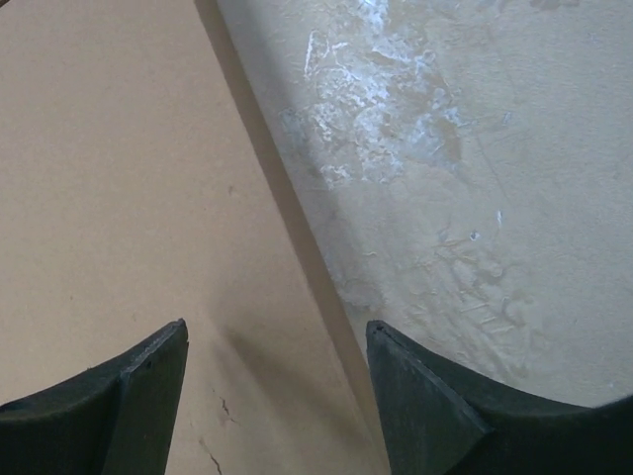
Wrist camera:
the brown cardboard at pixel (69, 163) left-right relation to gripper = left
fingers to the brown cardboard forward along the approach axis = 7.4 cm
